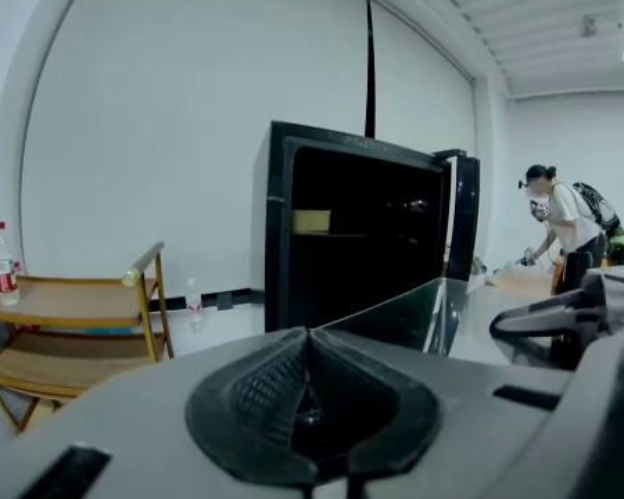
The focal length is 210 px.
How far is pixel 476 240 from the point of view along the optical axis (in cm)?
213.5

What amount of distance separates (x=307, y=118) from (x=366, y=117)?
0.439m

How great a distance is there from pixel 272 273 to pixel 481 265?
8.225 ft

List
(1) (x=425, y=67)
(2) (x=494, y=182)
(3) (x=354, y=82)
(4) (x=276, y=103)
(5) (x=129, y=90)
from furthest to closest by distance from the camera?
(2) (x=494, y=182)
(1) (x=425, y=67)
(3) (x=354, y=82)
(4) (x=276, y=103)
(5) (x=129, y=90)

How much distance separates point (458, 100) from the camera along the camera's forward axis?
160.7 centimetres

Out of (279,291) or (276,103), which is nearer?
(279,291)

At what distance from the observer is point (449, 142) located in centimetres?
161.3

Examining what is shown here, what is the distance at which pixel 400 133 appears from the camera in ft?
4.186

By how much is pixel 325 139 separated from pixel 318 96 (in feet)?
3.048

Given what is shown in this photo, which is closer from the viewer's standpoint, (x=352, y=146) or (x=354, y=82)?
(x=352, y=146)

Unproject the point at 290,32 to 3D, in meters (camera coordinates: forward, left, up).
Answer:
(0.771, 0.109, 1.148)

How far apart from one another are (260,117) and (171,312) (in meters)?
1.026

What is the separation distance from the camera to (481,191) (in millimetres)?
1995

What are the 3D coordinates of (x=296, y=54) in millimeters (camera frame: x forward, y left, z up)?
(824, 79, 1016)

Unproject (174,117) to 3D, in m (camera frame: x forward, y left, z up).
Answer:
(0.660, 0.570, 0.533)

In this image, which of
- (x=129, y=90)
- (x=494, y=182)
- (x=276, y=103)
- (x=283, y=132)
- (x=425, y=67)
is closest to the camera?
(x=283, y=132)

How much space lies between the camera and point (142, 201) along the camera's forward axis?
0.686 metres

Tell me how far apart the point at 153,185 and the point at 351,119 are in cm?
108.7

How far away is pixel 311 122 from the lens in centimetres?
96.7

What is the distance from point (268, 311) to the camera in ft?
1.046

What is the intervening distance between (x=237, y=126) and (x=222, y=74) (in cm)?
26.4

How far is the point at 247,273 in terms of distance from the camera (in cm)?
99.3

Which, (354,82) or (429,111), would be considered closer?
(354,82)
